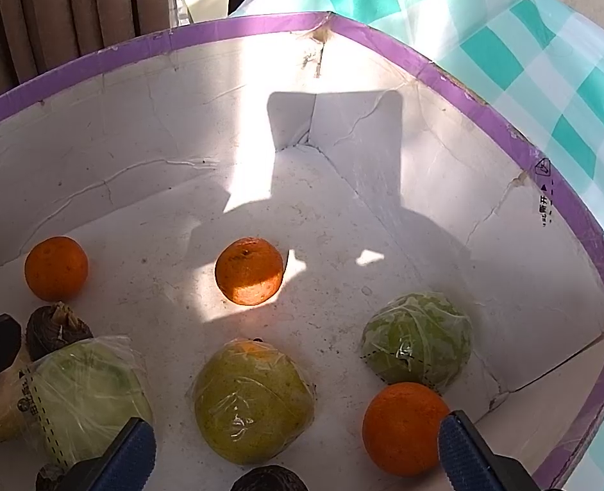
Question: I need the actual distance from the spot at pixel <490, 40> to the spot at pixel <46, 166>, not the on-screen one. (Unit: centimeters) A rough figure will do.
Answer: 38cm.

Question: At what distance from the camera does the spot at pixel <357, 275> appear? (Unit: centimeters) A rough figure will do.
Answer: 25cm.

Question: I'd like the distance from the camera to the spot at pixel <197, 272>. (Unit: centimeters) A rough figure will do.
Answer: 24cm.

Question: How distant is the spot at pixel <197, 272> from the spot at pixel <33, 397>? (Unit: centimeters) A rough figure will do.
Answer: 13cm.

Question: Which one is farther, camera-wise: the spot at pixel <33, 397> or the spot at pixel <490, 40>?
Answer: The spot at pixel <490, 40>.

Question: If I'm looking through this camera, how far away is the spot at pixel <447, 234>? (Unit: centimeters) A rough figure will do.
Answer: 23cm.

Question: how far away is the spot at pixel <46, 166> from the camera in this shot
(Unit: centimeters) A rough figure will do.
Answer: 21cm.

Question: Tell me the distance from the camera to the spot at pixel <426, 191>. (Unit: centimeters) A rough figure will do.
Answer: 23cm.

